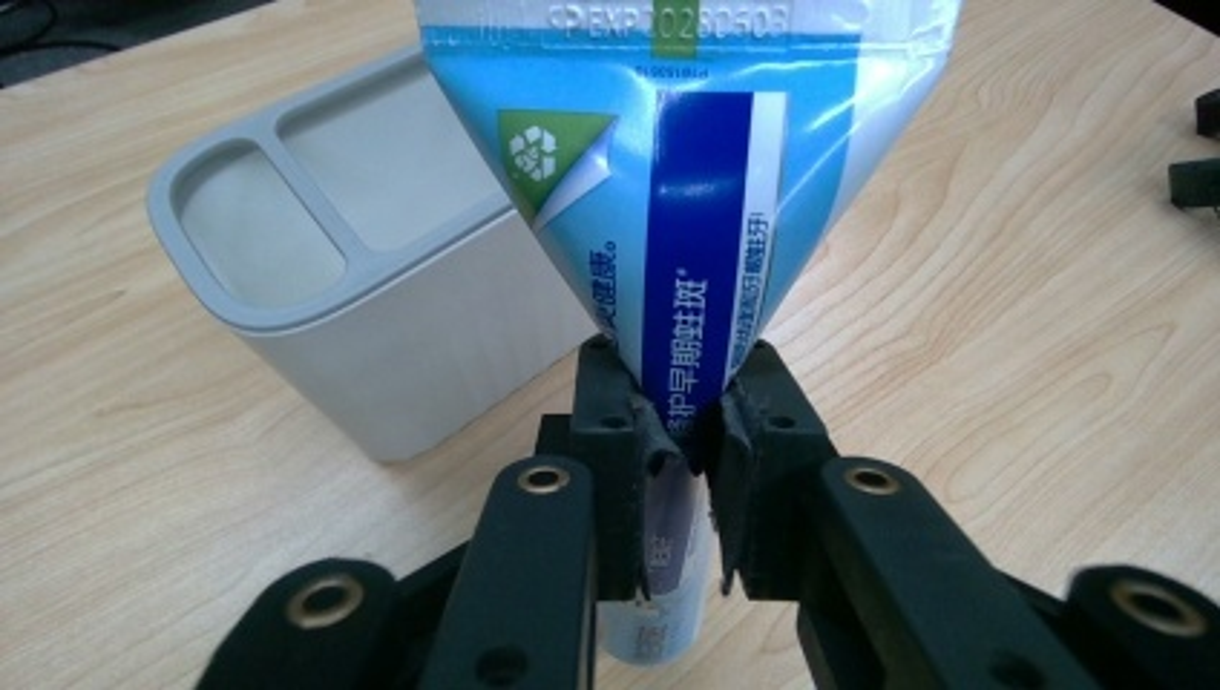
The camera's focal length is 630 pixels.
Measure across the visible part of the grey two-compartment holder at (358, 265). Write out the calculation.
True size: about 12.6 cm
Opposite edges: (266, 109), (464, 423)
Size in pixels = sqrt((464 - 266)^2 + (423 - 109)^2) = 371 px
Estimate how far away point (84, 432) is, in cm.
25.3
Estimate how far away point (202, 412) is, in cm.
25.8
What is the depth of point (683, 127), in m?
0.07
